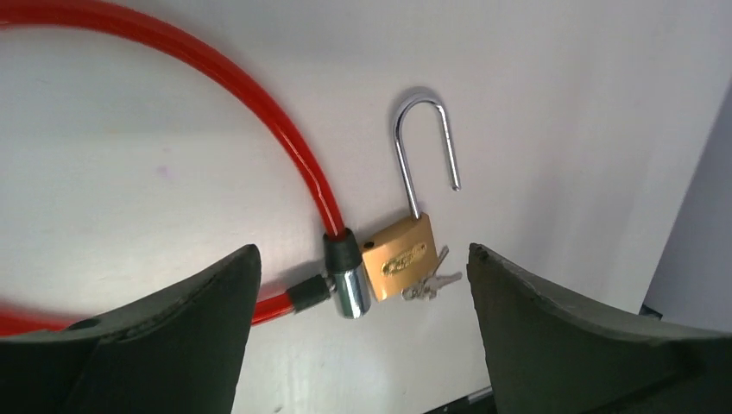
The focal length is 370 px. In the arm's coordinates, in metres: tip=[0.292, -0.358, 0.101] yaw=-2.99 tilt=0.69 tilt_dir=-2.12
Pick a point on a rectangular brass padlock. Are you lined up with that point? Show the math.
Rectangular brass padlock: at (400, 249)
Where the gripper would land, going straight down: (294, 190)
Error right in the picture ≈ 0.066 m
Error up in the picture ≈ -0.050 m
Picture right, in the arm's axes = (cos(yaw), sin(yaw)) = (cos(-2.99), sin(-2.99)) = (-0.989, -0.151)
Picture up, in the arm's axes = (-sin(yaw), cos(yaw)) = (0.151, -0.989)
Move = error right · picture right + error up · picture up = 0.066 · (-0.989, -0.151) + (-0.050) · (0.151, -0.989) = (-0.073, 0.039) m
Goal = tip + move = (0.292, -0.358) + (-0.073, 0.039) = (0.219, -0.319) m
Length of the move = √((-0.073)² + 0.039²) = 0.083 m
Lined up (within 0.02 m)? 0.083 ≥ 0.02, so no
